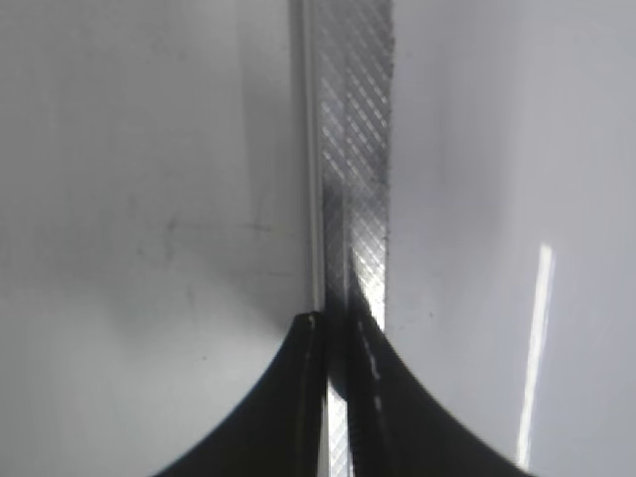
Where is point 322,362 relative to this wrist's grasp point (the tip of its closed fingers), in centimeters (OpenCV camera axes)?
(-0.1, -0.5, -2.7)

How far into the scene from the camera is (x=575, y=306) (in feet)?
0.458

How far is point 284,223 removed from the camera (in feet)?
0.347

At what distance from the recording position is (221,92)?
0.096 meters

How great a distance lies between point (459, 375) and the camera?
0.429 ft

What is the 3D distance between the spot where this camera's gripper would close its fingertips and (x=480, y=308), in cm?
4.4

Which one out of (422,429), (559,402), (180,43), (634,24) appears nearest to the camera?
(422,429)

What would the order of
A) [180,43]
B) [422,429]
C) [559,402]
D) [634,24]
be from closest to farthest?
[422,429], [180,43], [634,24], [559,402]

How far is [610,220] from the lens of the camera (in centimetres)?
13.1

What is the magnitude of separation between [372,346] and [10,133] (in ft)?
0.270

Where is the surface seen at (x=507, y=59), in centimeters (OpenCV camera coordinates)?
(4.1, -3.6, 10.7)

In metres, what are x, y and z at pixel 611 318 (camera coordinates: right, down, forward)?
(0.085, 0.028, 0.142)

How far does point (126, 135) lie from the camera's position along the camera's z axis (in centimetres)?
9.7

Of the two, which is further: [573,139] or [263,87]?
[573,139]

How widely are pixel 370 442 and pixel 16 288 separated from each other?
0.082 metres

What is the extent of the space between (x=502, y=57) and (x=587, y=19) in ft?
0.083

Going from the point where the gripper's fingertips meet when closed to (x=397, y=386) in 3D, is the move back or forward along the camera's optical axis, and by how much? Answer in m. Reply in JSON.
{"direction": "back", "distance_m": 0.036}

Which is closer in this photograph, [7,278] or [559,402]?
[7,278]

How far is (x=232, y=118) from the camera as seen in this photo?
98mm

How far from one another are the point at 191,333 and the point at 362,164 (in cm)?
5.4

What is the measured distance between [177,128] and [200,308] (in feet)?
0.131

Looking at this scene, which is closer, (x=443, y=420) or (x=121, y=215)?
(x=443, y=420)

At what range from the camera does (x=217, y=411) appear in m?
0.122

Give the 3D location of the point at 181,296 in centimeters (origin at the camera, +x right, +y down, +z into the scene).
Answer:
(-3.0, 1.6, 10.8)

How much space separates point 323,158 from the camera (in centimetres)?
10.1

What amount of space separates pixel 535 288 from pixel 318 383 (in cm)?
7.6

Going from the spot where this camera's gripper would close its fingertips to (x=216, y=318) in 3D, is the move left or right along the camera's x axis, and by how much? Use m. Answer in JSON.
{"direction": "left", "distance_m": 0.025}
